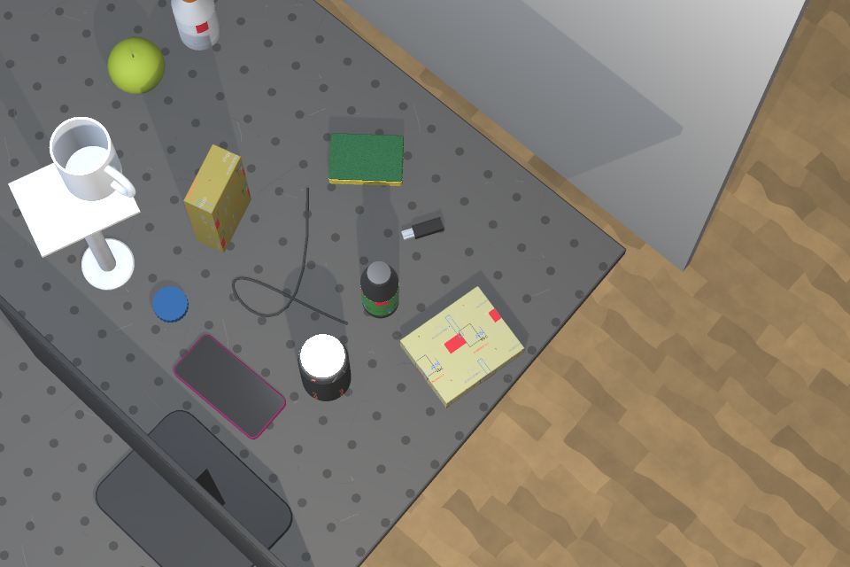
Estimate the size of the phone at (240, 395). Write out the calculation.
Real size ≈ 14.5 cm
Endpoints: (188, 351), (271, 421)
Size in pixels = sqrt((271 - 188)^2 + (421 - 351)^2) = 109 px
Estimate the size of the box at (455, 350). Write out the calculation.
Real size ≈ 12.8 cm
Endpoints: (422, 374), (502, 318)
Size in pixels = sqrt((502 - 422)^2 + (374 - 318)^2) = 98 px
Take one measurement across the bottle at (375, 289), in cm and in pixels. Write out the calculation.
Real size ≈ 4.6 cm
Endpoints: (361, 289), (397, 289)
Size in pixels = 397 - 361 = 36 px
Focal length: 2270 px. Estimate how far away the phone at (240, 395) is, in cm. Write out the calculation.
Distance = focal length * real size / size in pixels = 2270 * 14.5 / 109 = 302.0 cm
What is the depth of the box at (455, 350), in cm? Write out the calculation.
Distance = focal length * real size / size in pixels = 2270 * 12.8 / 98 = 296.5 cm
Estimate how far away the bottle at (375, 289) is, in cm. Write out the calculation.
Distance = focal length * real size / size in pixels = 2270 * 4.6 / 36 = 290.1 cm
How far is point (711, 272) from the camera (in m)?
3.953
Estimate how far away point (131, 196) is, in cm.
266.9
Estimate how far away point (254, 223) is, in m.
3.044
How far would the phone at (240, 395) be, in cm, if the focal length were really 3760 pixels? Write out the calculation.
Distance = focal length * real size / size in pixels = 3760 * 14.5 / 109 = 500.2 cm
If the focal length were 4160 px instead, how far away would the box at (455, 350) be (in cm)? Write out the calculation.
Distance = focal length * real size / size in pixels = 4160 * 12.8 / 98 = 543.3 cm
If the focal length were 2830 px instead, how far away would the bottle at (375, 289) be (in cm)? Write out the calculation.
Distance = focal length * real size / size in pixels = 2830 * 4.6 / 36 = 361.6 cm
